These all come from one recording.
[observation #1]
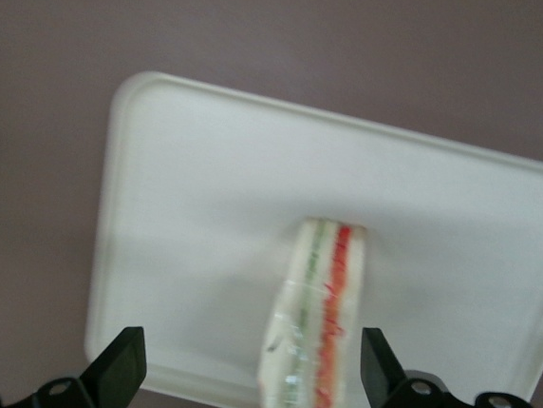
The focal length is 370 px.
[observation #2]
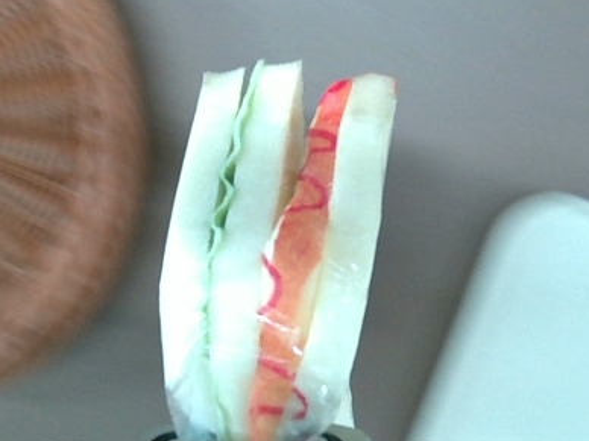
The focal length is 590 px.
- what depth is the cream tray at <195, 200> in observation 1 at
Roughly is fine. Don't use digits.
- Twelve inches
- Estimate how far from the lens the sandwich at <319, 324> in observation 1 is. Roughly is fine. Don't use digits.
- Nine inches
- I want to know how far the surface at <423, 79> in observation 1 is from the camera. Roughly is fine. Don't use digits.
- Ten inches
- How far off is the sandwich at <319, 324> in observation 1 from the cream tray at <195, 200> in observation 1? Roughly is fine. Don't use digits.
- Five inches
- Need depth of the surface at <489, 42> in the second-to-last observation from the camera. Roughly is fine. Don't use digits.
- Ten inches
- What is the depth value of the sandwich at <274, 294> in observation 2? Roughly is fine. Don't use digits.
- Five inches
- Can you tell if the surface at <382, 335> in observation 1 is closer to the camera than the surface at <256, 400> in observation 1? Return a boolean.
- True
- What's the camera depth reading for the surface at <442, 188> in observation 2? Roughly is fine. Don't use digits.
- Twelve inches
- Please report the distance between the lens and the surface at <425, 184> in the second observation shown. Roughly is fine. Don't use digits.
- Twelve inches
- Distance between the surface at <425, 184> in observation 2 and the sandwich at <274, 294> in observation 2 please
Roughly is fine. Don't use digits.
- Eight inches
